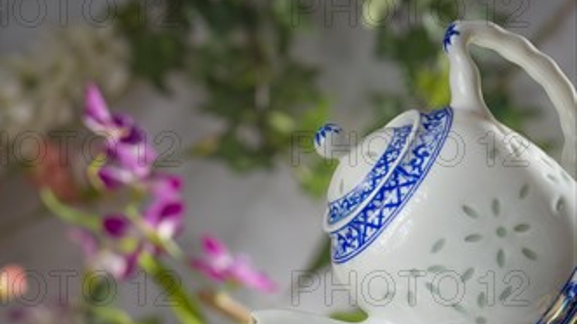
Question: Guess the length of the teapot lid. I need it in m. Digits only.
Answer: 0.067

Question: how far away is the teapot lid from the camera in this shot
I need it in m. Digits only.
Answer: 1.131

